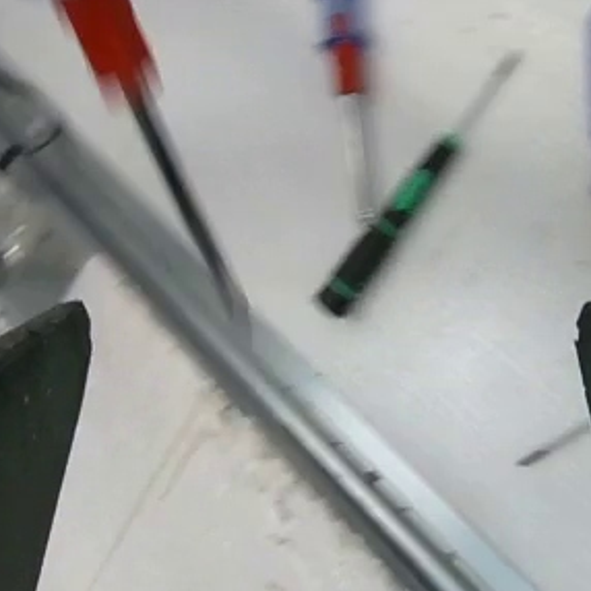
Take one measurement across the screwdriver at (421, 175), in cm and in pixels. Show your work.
True span ~ 14.0 cm
Endpoints: (328, 311), (502, 57)
Apparent span = sqrt((502 - 328)**2 + (311 - 57)**2) = 308 px
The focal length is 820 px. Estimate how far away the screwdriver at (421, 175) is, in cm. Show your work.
Distance from the camera = focal length * true span / apparent span = 820 * 14.0 / 308 = 37.3 cm
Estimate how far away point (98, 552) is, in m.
0.426
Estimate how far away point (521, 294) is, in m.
0.340
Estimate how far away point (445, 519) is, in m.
0.338
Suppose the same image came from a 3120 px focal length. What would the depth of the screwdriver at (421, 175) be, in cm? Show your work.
Distance from the camera = focal length * true span / apparent span = 3120 * 14.0 / 308 = 141.8 cm
